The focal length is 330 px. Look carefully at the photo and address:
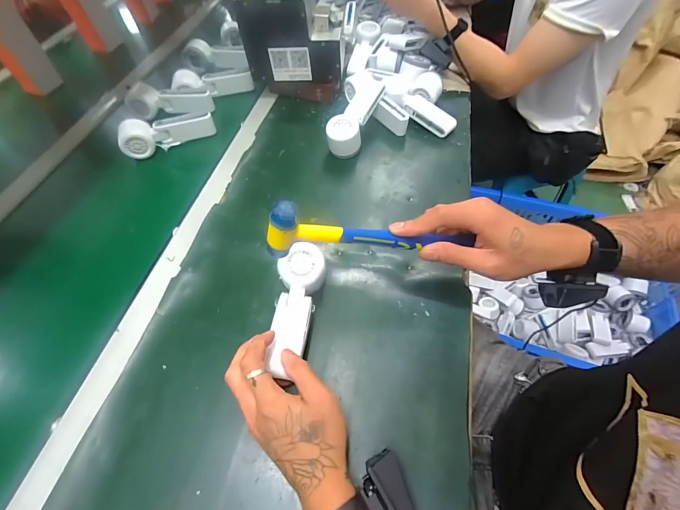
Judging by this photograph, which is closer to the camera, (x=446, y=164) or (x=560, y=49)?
(x=446, y=164)

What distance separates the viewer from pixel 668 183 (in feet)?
4.33

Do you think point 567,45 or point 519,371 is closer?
point 519,371

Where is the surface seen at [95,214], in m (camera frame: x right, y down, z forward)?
(-0.741, -0.123, 0.987)

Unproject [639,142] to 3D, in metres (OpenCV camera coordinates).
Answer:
(1.294, -0.487, 1.410)

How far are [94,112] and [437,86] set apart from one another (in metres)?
0.72

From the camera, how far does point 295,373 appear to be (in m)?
0.33

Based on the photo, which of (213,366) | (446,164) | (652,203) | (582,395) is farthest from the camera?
(652,203)

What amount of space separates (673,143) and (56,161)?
2121 mm

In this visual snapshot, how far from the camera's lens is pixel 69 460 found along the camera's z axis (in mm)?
335

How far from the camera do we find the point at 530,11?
2.325ft

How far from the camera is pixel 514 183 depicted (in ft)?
3.15

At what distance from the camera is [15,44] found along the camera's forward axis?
26.79 inches

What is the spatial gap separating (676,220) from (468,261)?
224 millimetres

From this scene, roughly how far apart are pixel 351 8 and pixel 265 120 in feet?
1.22

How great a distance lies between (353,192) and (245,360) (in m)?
0.33

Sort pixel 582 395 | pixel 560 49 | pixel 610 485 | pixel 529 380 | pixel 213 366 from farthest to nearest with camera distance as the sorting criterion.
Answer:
pixel 560 49
pixel 529 380
pixel 213 366
pixel 582 395
pixel 610 485

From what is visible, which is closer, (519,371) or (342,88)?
(519,371)

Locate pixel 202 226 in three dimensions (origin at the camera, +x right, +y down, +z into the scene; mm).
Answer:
(-211, -44, 500)

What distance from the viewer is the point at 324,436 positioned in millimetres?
291

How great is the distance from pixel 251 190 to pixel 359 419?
37.9 centimetres

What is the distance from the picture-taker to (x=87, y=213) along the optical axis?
977 millimetres

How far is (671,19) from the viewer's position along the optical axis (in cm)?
151.9
